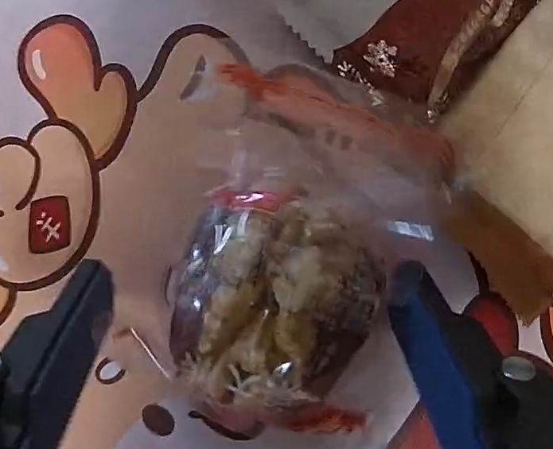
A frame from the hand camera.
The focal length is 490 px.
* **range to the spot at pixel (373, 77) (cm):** 11.8
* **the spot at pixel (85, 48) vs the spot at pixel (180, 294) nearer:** spot at pixel (180, 294)
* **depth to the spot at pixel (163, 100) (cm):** 13.1
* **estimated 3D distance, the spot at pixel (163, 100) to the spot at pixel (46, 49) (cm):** 4.4
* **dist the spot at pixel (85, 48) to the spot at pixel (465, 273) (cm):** 12.7
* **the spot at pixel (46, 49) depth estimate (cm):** 13.3
